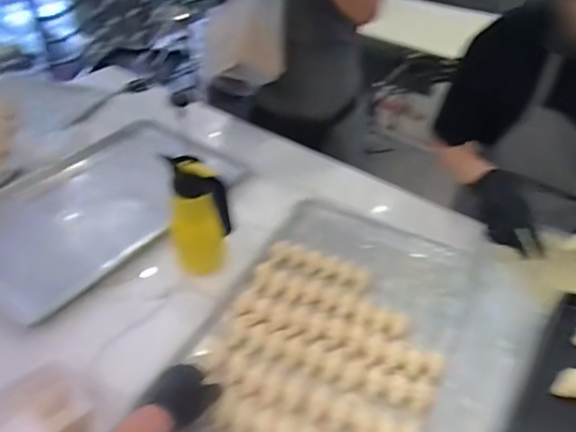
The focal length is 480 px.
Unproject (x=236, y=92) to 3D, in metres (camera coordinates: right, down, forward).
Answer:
(-0.143, -0.341, 1.309)

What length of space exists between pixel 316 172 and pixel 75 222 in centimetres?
74.4

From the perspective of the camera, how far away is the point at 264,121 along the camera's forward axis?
4.296ft

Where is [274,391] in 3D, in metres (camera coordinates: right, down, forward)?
(-0.020, 0.269, 0.729)

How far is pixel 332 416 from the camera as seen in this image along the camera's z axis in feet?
2.290

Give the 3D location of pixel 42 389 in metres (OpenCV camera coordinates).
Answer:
(-0.408, 0.289, 0.791)

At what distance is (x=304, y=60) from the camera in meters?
1.184

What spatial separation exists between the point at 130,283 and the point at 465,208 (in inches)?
30.44

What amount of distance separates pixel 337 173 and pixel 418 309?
1.779ft

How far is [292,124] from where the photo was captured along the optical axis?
1274mm

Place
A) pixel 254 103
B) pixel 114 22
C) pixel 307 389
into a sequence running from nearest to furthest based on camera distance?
pixel 307 389 < pixel 254 103 < pixel 114 22

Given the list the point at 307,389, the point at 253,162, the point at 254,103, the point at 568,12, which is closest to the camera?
the point at 307,389

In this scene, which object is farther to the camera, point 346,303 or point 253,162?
point 253,162

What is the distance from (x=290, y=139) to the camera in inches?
50.18

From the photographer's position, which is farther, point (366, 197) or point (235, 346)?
point (366, 197)

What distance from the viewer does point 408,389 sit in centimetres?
72.6

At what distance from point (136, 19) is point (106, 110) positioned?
2.192 ft

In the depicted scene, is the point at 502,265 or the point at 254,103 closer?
the point at 502,265

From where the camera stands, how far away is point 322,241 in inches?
39.79

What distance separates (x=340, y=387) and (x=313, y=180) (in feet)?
2.063

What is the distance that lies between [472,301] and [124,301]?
65.3cm

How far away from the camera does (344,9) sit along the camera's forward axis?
102.5 centimetres

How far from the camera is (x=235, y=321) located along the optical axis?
82.0 centimetres
